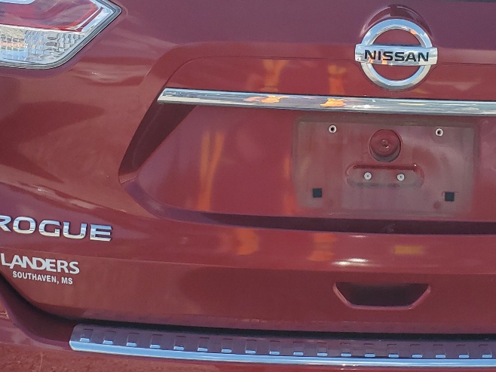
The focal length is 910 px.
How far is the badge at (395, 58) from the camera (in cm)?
143.5
